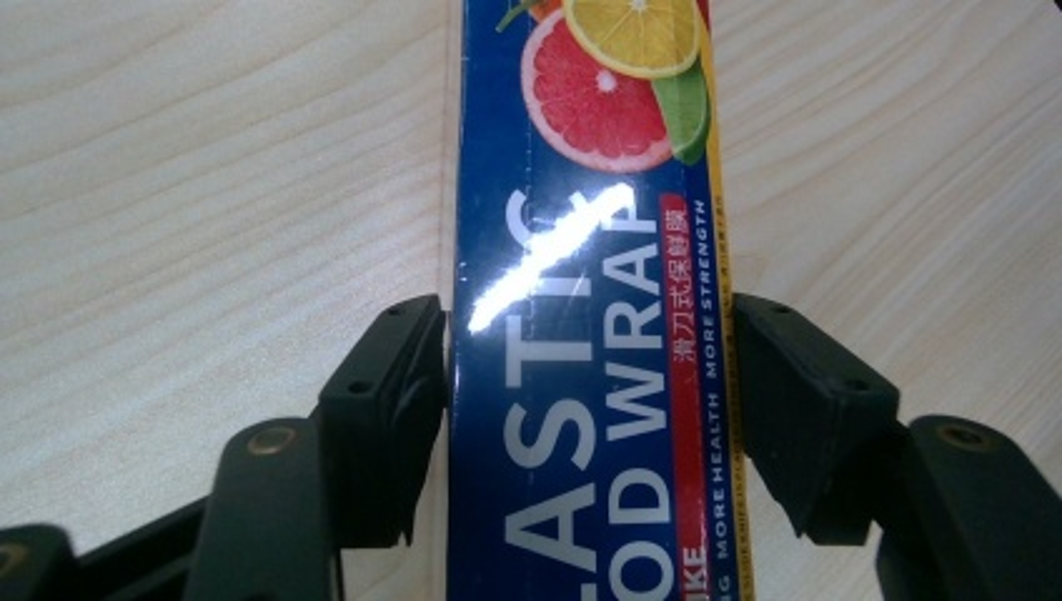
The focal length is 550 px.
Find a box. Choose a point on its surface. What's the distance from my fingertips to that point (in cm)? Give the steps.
Where the fingertips would meet: pixel (577, 336), depth ≈ 11.4 cm
Box: pixel (599, 479), depth ≈ 7.5 cm
Forward = object depth - fingertip depth = 7.5 - 11.4 = -3.9 cm
Right of the fingertips ≈ 0.0 cm
Down from the fingertips ≈ 1.7 cm
Straight-line distance = √(forward² + right² + down²) = √((-3.9)² + 0.0² + 1.7²) = 4.3 cm
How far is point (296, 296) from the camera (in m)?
0.128
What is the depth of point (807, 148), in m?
0.170
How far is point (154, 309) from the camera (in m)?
0.120
